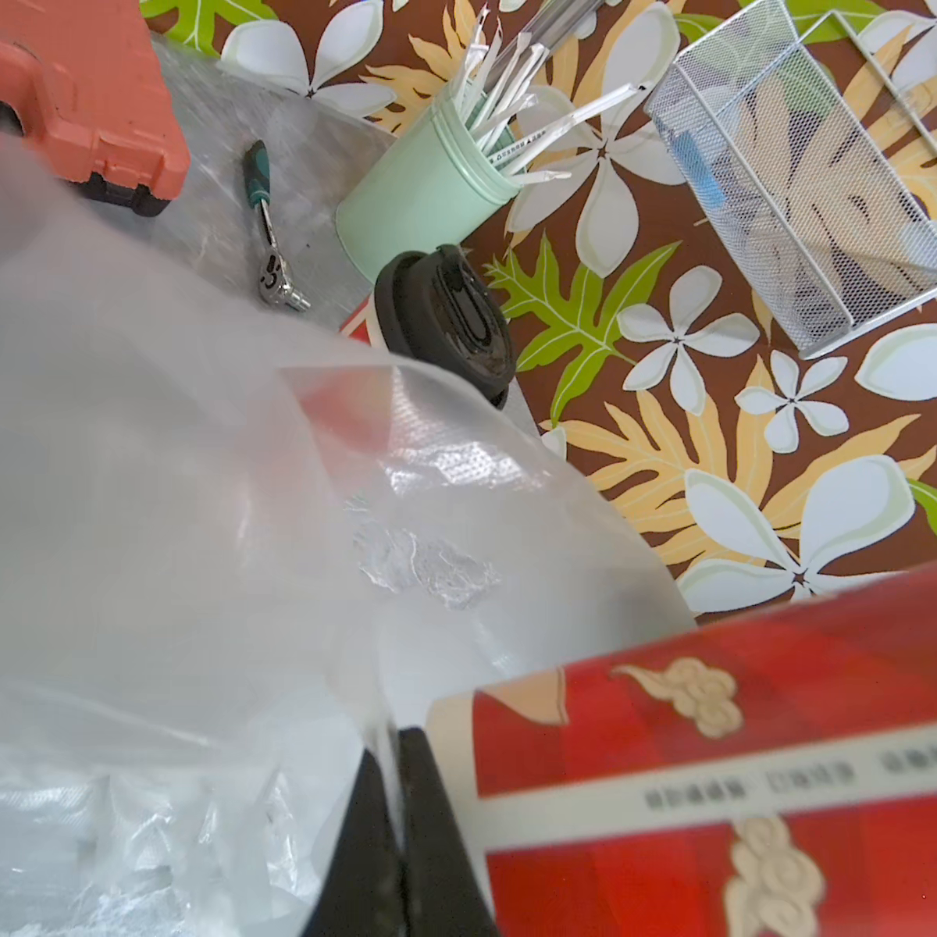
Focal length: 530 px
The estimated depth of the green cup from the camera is 455 mm.
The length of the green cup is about 152 mm.
